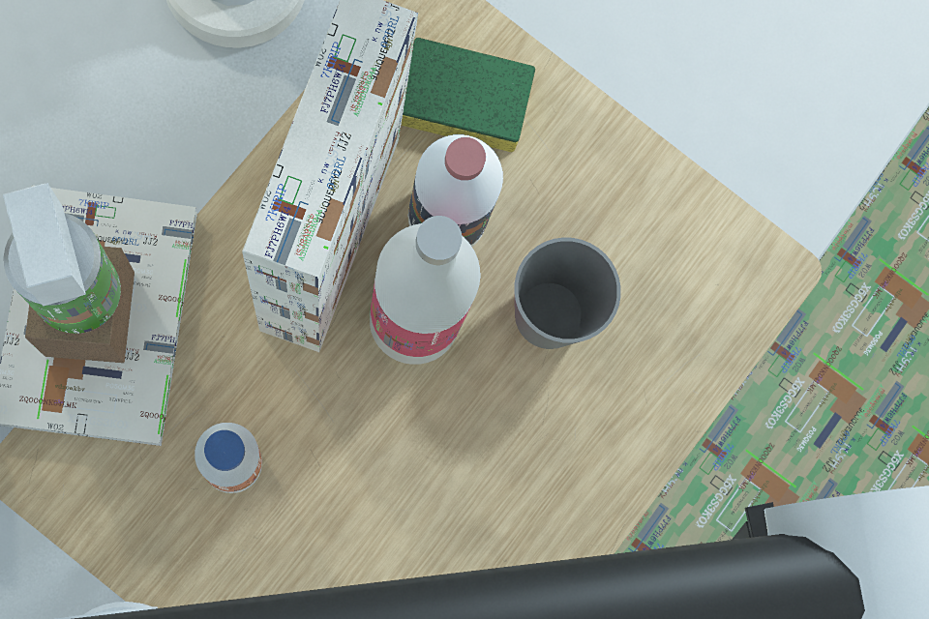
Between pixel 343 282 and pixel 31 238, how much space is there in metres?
0.336

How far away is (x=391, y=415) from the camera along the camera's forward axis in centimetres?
135.8

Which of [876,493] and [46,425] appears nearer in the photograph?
[876,493]

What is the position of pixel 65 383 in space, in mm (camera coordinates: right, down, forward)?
(-322, 60, 1322)

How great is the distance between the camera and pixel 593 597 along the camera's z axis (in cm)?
66.7

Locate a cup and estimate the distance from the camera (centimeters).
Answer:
(565, 293), 138.6 centimeters

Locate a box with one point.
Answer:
[44,244]

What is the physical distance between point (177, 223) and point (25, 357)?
0.537 feet

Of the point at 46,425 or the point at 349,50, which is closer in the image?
the point at 349,50

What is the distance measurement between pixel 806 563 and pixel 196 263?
2.524ft

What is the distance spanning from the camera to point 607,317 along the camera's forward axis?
1.288 metres

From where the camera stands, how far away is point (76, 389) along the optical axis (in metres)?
1.322

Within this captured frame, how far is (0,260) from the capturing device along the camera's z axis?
4.446 feet

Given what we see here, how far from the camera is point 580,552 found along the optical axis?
135.0 cm

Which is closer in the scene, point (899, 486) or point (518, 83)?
point (518, 83)

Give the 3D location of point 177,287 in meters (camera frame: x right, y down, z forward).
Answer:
(-0.236, -0.018, 1.345)

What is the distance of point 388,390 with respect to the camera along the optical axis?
1.362 meters

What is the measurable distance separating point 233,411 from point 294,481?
3.01 inches

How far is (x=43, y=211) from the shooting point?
1067 millimetres
